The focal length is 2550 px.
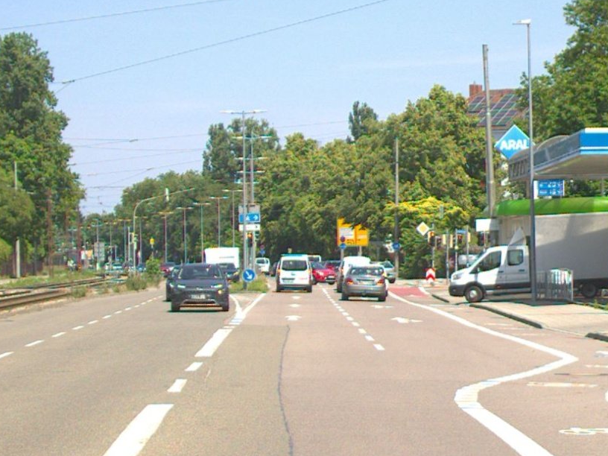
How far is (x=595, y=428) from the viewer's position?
22712 millimetres

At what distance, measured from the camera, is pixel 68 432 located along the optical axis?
860 inches

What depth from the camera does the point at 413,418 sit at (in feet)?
76.8

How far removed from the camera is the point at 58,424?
22871 mm

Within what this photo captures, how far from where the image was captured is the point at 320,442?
20.6 m

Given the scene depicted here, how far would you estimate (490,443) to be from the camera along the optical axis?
20530mm

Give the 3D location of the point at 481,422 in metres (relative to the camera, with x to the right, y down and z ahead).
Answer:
(1.61, 1.75, 23.11)

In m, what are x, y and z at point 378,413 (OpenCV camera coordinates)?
(0.71, 1.74, 24.04)

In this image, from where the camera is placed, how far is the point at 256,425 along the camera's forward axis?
73.7 ft

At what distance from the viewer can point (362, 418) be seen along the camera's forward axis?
23.2m

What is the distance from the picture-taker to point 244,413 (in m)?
23.8

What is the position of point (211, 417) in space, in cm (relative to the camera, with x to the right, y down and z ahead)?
(-85, 173, 2345)
